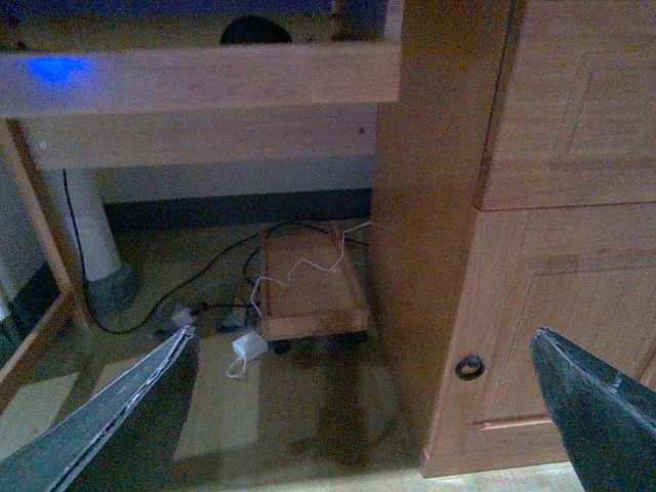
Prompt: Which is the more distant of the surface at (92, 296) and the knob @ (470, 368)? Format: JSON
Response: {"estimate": "surface at (92, 296)"}

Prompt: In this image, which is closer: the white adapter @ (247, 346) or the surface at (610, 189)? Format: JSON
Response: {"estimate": "surface at (610, 189)"}

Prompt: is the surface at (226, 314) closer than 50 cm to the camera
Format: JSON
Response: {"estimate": false}

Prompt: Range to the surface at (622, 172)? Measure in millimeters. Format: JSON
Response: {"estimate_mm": 418}

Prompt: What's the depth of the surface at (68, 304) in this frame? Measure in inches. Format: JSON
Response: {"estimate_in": 38.4}

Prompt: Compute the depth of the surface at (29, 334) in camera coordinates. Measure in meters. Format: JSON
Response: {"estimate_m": 0.878}

